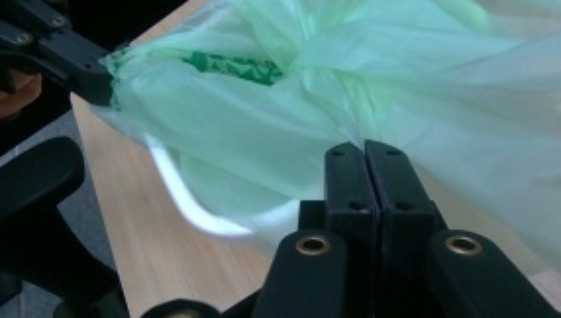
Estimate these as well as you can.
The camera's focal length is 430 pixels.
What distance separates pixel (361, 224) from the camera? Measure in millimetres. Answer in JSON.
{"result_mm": 76}
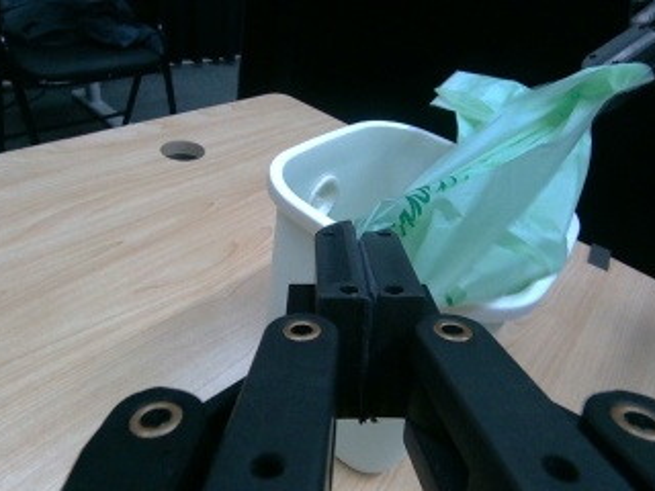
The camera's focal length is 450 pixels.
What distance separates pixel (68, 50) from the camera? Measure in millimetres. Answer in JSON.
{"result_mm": 1109}
